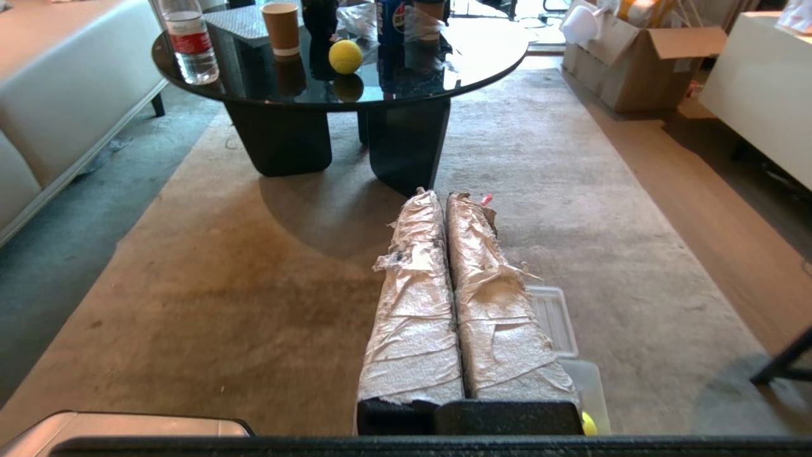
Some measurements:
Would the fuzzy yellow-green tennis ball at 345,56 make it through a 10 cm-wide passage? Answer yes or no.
Yes.

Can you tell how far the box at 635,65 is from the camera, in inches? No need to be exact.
62 in.

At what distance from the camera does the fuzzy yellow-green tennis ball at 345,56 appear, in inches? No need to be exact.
Its depth is about 32 in.

